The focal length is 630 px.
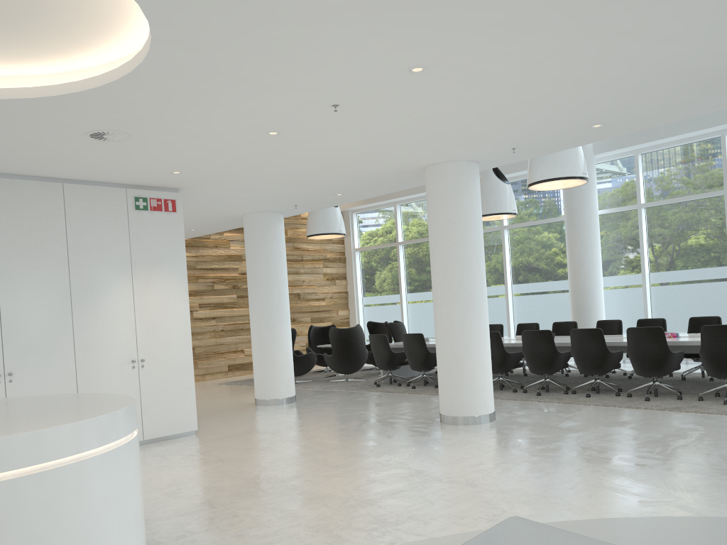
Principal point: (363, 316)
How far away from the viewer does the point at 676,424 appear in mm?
6685

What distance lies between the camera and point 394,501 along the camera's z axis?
4649 mm

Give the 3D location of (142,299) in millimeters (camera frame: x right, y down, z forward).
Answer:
(-2641, -203, 7520)

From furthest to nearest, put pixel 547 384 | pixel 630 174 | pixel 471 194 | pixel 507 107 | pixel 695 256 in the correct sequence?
pixel 630 174 > pixel 695 256 > pixel 547 384 > pixel 471 194 > pixel 507 107

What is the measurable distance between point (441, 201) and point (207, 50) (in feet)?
13.1

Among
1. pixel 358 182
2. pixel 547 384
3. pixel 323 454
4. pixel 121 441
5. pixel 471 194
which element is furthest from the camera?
pixel 547 384

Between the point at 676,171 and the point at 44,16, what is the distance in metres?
11.7

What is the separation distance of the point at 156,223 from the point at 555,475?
540 cm

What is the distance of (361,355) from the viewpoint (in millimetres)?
12514

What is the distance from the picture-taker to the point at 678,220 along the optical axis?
12317mm

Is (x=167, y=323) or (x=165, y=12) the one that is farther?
(x=167, y=323)

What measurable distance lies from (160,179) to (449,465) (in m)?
4.61

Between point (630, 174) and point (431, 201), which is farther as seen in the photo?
point (630, 174)

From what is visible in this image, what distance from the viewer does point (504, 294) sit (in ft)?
49.6

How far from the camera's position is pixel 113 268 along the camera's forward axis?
23.9 feet

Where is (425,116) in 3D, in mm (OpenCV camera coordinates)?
(551, -1768, 5580)

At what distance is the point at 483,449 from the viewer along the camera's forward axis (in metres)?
6.10

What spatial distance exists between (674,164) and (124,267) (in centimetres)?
1044

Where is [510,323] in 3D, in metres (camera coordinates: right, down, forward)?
(3.49, 0.19, 14.90)

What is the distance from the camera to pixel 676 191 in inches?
485

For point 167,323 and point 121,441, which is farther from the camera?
point 167,323

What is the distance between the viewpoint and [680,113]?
6.02 m

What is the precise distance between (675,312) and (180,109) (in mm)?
10781
